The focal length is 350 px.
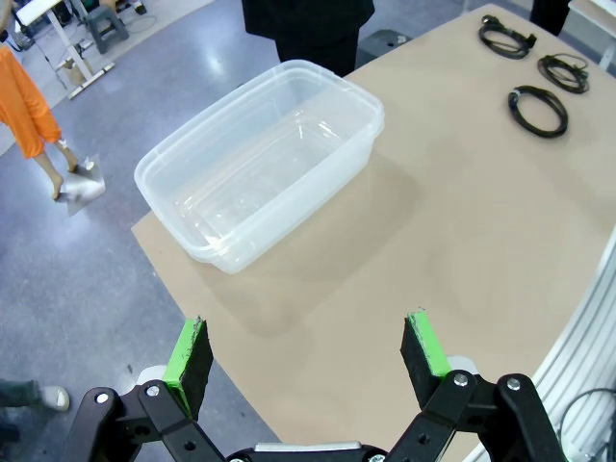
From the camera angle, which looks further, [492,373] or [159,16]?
[159,16]

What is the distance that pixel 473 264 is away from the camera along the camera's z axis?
458 millimetres

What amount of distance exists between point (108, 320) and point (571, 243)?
1.711 m

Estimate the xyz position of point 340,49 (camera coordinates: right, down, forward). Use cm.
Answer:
(8.9, -49.4, 82.5)

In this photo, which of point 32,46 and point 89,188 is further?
point 32,46

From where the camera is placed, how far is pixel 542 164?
522 millimetres

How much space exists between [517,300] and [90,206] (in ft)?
6.759

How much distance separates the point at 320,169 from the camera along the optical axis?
41.9cm

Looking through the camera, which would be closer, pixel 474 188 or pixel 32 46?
pixel 474 188

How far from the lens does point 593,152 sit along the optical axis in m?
0.525

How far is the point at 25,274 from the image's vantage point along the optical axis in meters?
1.603

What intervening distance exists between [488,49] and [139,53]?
2.840 m

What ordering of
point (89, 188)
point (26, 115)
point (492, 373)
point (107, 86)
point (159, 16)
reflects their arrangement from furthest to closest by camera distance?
point (159, 16)
point (107, 86)
point (89, 188)
point (26, 115)
point (492, 373)

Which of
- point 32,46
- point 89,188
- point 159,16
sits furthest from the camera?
point 32,46

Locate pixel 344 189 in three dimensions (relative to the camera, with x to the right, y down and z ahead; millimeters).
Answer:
(59, -75, 536)

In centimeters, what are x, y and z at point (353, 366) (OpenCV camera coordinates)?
(5.9, 16.1, 41.5)

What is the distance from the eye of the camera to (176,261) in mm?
511

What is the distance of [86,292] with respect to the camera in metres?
1.503

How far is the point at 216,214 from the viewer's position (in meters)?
0.529

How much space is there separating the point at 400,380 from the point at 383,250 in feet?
0.590

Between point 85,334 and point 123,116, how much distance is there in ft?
4.850

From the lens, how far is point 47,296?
1515mm

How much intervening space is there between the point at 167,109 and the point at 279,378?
82.48 inches
